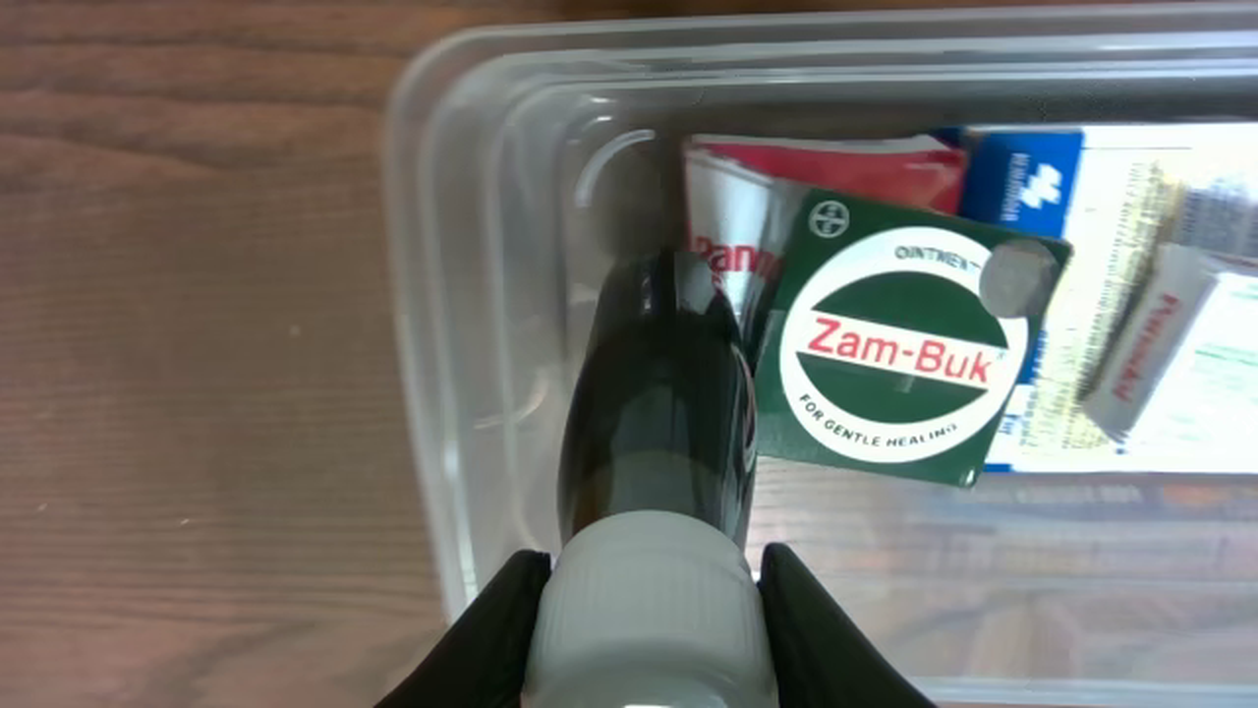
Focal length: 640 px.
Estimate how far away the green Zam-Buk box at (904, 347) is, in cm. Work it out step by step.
Real span ≈ 6.0 cm
Edge pixels: (877, 471), (934, 214)
Span in the image = √((934 - 877)² + (471 - 214)²) = 263 px
Distance = focal length · real span / span in the image = 640 · 6.0 / 263 = 14.6 cm
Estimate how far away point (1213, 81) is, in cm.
18.1
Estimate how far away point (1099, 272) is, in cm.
16.9
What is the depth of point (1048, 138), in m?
0.16
